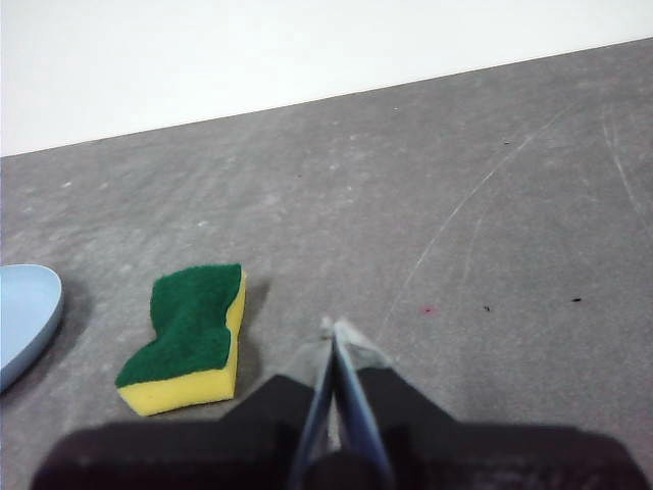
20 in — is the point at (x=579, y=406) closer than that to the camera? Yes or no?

Yes

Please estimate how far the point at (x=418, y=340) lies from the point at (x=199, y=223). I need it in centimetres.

28.6

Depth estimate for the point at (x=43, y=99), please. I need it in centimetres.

80.8

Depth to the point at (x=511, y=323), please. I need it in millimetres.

279

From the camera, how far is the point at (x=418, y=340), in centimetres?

28.3

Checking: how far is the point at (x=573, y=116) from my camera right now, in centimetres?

49.9

